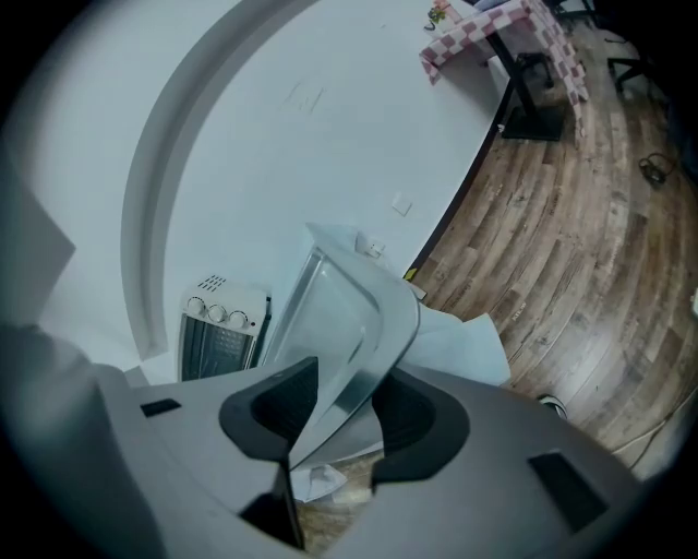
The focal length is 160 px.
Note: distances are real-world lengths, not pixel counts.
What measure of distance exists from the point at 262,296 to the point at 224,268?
258 millimetres

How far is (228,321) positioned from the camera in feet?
1.324

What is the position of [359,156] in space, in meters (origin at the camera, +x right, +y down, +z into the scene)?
(0.058, -0.493, 0.597)

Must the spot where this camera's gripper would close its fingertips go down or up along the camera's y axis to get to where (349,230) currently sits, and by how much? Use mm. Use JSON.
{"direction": "up", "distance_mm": 249}

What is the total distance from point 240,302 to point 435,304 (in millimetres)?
870

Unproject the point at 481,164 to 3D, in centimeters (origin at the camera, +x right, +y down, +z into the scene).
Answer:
(86.2, -70.6, 75.0)

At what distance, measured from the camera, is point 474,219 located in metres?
0.746

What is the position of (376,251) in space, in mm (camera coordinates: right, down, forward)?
(157, -121, 809)

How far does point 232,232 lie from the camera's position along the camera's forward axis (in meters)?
0.583

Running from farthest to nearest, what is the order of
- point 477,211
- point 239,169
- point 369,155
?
point 477,211, point 369,155, point 239,169

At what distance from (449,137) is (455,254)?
65.7 centimetres

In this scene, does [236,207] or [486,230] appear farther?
[486,230]

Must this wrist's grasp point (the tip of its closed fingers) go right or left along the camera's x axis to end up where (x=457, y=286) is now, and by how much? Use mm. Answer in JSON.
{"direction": "right", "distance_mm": 569}

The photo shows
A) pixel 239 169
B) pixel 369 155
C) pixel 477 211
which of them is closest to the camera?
pixel 239 169

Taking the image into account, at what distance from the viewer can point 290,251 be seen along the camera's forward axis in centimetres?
68.8

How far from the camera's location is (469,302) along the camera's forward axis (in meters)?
0.664

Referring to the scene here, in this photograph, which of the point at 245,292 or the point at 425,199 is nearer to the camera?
the point at 245,292

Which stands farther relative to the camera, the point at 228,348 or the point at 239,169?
the point at 228,348

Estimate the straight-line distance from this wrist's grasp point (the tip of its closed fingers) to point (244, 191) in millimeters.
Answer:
686

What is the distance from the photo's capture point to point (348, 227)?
0.715 meters

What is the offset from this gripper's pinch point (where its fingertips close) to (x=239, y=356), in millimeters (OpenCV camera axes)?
(-476, 314, 530)

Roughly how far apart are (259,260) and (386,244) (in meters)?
0.602

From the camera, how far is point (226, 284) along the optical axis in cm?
51.5

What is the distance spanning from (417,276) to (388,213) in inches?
16.97

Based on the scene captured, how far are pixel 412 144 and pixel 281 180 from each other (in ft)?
2.018

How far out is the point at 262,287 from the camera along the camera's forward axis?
27.94 inches

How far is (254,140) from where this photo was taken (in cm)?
46.6
